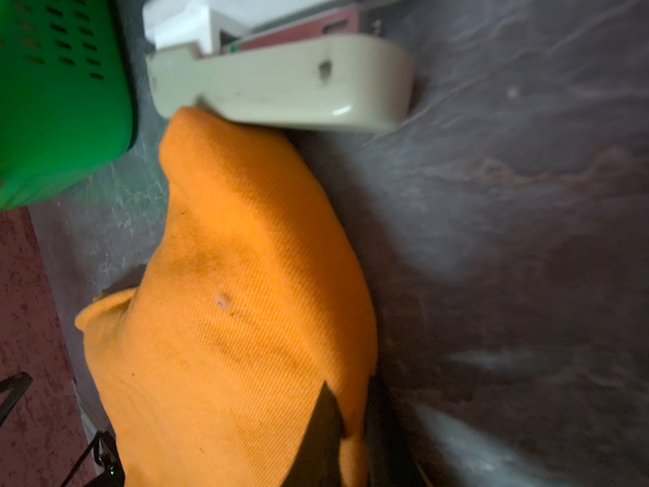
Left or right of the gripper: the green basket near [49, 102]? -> In the photo, the green basket near [49, 102] is found to the left of the gripper.
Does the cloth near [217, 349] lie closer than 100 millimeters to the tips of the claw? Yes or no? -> yes
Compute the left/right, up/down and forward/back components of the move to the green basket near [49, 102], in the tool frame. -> The fingertips will meet the green basket near [49, 102] after a gripper-frame move of 160 millimeters left, 84 millimeters up and 94 millimeters forward.
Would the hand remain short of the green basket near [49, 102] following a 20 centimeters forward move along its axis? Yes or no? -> no
